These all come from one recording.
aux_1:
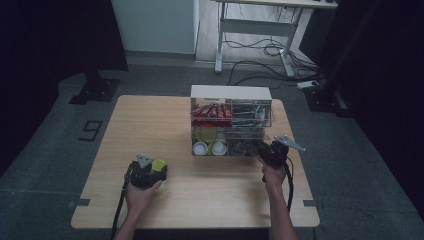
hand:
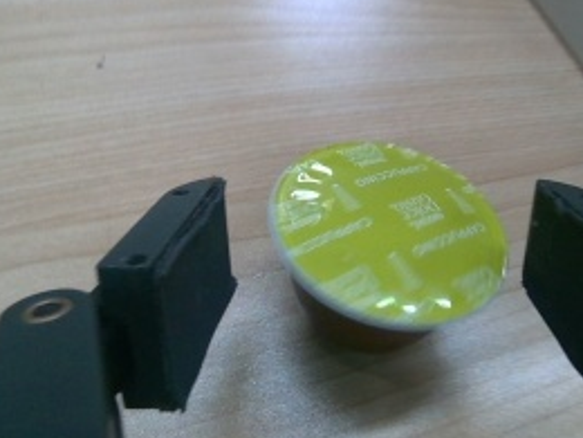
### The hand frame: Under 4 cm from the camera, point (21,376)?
No.

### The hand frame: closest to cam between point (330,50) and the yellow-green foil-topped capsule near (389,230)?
yellow-green foil-topped capsule near (389,230)

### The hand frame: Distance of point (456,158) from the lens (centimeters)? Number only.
15.9

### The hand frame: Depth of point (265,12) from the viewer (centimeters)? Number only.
20.1

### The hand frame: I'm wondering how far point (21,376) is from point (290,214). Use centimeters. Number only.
5.7

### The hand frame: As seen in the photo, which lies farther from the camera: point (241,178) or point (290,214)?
point (241,178)

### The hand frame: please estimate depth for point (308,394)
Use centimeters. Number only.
12.0

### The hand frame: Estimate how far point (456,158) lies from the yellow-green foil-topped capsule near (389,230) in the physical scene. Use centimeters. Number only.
7.1

